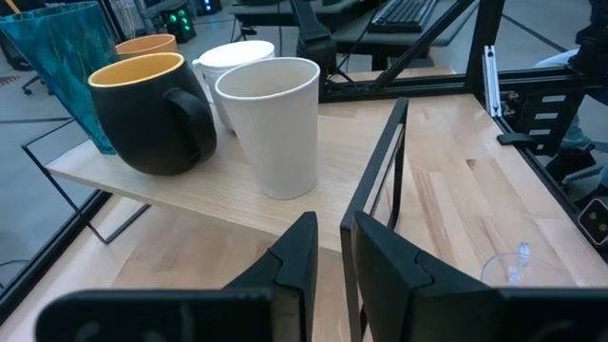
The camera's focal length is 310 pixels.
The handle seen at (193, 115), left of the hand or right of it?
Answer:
Left
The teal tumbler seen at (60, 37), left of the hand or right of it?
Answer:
Left
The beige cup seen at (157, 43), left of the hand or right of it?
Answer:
Left
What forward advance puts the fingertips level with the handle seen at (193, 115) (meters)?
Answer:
0.168 meters
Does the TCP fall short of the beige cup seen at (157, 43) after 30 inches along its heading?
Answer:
No
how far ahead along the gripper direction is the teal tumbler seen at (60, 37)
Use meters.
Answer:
0.230 meters
